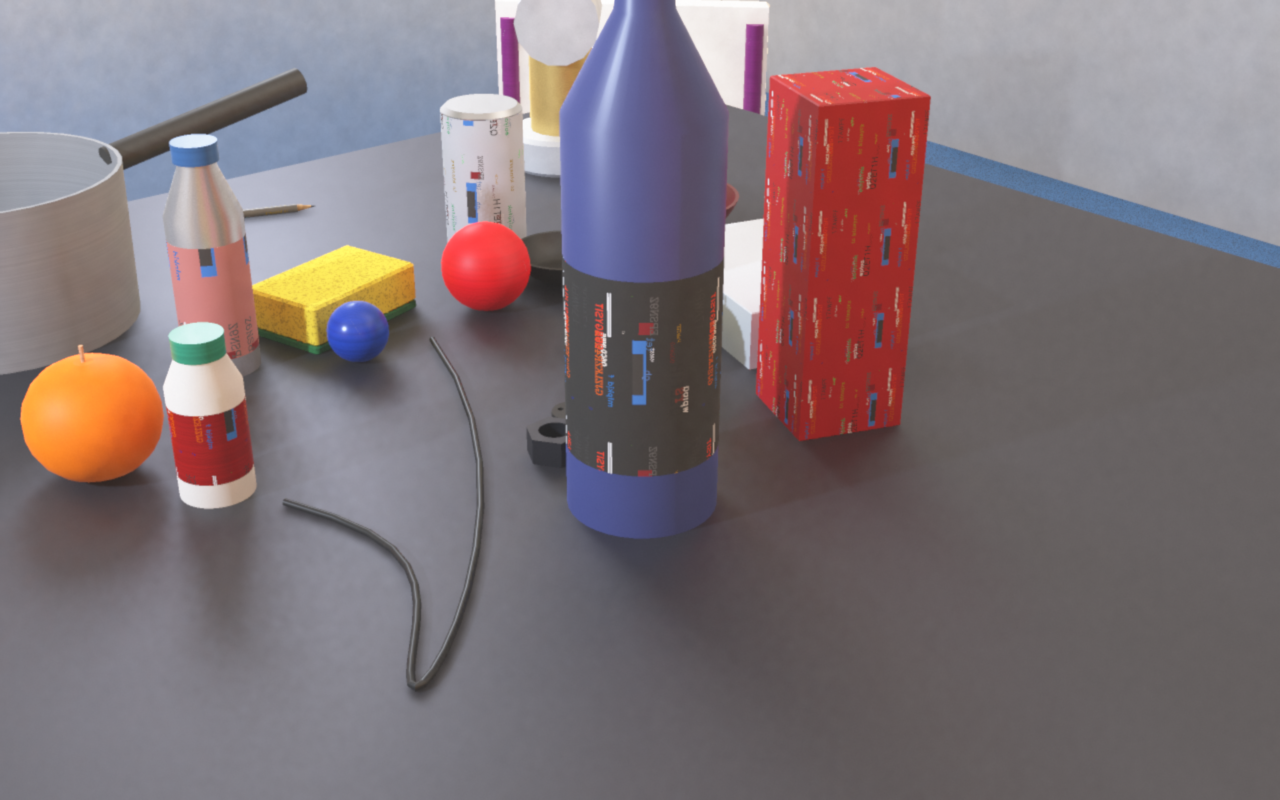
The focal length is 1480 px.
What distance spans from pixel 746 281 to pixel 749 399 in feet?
0.365

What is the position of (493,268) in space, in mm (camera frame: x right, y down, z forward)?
(-107, -96, 1080)

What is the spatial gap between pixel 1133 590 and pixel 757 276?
0.384 metres

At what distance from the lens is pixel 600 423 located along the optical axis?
80.7 centimetres

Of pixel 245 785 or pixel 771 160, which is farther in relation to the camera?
pixel 771 160

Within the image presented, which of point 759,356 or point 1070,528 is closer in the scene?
point 1070,528

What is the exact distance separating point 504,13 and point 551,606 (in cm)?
167.6

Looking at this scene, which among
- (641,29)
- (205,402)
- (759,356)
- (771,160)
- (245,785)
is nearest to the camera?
(245,785)

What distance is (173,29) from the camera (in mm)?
3714

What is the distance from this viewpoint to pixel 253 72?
389.0 cm

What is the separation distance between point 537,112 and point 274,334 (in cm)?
44.2

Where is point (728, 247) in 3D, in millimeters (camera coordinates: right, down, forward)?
(67, -116, 1122)

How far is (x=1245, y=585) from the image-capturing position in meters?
0.793

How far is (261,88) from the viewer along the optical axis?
1.171 m

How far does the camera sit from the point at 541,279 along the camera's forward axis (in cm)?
115.2

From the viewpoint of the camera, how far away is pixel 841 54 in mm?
4706

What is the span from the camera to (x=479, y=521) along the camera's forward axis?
0.840 metres
